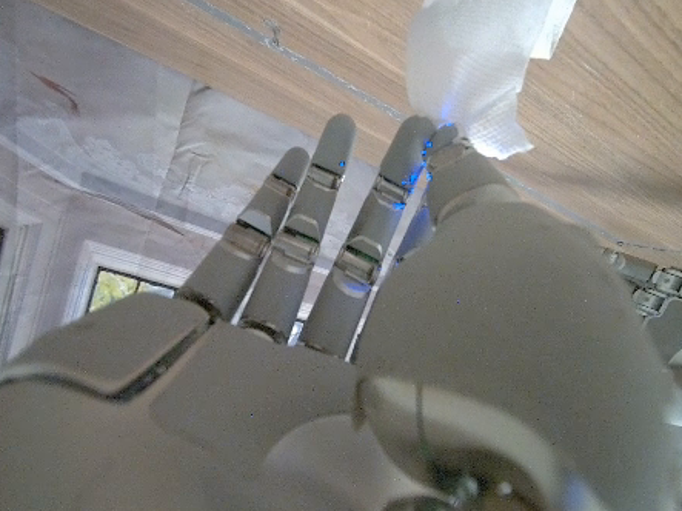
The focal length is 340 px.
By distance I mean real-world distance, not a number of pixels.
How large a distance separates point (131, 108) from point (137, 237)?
0.171 meters

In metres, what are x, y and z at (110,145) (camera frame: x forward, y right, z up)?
(0.483, -0.328, 0.143)

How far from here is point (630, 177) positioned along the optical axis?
1.065ft

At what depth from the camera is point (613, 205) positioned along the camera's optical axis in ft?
1.366

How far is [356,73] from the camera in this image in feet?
1.022

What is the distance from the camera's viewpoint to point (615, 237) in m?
0.562

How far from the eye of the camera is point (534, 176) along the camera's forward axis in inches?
16.15

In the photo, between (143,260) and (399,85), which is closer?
(399,85)

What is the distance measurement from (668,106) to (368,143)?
357mm

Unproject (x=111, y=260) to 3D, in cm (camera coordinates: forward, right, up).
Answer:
(50.6, -34.5, -0.8)

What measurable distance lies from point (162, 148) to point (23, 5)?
0.202 metres

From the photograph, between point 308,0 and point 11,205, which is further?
point 11,205

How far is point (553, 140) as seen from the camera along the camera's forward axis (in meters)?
0.308

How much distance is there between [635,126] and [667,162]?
6.4 cm

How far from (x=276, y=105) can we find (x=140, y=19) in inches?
6.98

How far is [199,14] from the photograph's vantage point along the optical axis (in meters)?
0.306

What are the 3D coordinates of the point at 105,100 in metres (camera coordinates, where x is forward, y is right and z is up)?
(0.471, -0.325, 0.196)

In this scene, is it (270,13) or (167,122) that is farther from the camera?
(167,122)

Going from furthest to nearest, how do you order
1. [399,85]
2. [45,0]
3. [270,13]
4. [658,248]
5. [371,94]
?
[658,248]
[45,0]
[371,94]
[399,85]
[270,13]

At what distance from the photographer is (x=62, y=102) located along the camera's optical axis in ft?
1.483

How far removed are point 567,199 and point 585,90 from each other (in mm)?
268

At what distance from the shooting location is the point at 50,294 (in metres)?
0.485

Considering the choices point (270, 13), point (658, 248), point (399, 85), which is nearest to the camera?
point (270, 13)
